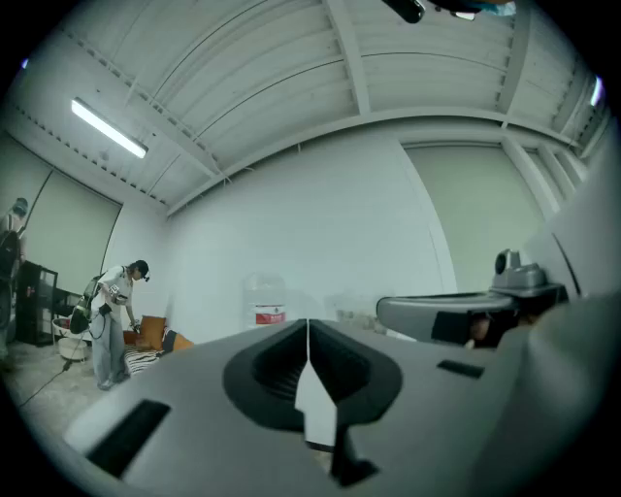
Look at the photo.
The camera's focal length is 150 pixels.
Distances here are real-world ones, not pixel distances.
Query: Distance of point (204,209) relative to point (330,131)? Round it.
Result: 194 centimetres
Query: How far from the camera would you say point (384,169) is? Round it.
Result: 102 centimetres
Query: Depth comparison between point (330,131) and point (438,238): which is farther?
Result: Point (330,131)
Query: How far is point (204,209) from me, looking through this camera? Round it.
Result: 184 centimetres
